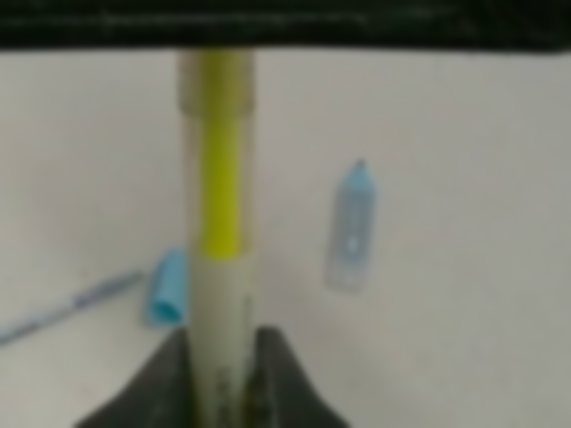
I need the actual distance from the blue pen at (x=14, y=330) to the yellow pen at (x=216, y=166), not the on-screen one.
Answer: 374 millimetres.
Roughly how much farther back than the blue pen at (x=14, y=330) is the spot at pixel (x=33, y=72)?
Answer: 132 millimetres.
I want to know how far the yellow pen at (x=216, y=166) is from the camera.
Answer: 103 millimetres.
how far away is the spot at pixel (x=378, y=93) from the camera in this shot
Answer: 594 millimetres.
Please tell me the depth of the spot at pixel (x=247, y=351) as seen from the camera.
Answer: 117 millimetres.
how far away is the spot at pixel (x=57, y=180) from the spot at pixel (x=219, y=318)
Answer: 424 millimetres.
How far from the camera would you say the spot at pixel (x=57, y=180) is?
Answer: 511 millimetres.
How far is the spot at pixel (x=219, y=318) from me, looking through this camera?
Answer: 112 millimetres.
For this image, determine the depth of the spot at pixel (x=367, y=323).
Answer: 467 millimetres.
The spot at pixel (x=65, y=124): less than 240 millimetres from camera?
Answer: Nope.
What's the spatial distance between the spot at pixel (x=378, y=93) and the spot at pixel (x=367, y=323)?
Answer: 200 millimetres.
